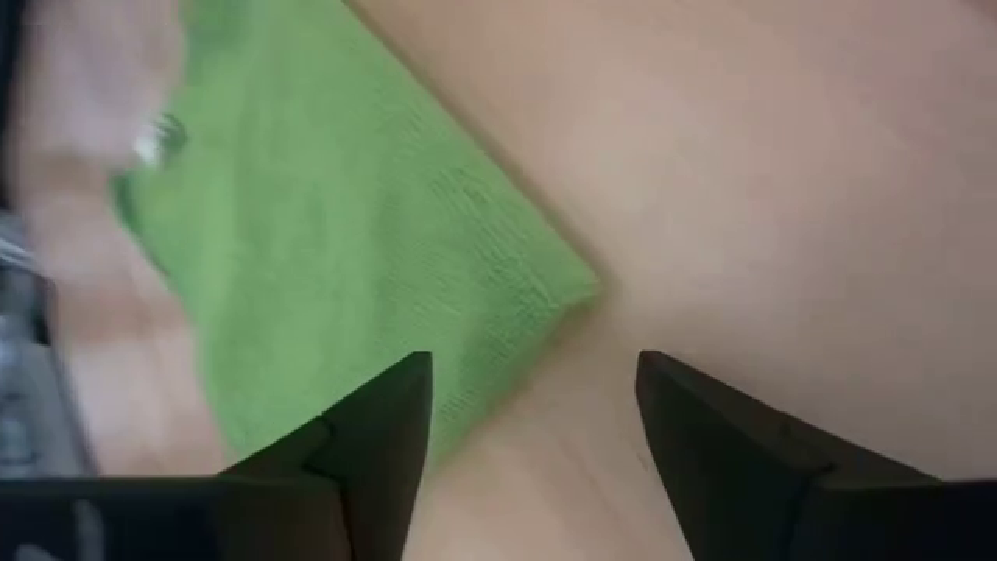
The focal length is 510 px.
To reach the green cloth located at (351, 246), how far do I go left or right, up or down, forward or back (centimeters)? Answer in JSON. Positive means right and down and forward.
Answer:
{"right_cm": -6.1, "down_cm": -0.6, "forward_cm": 7.1}
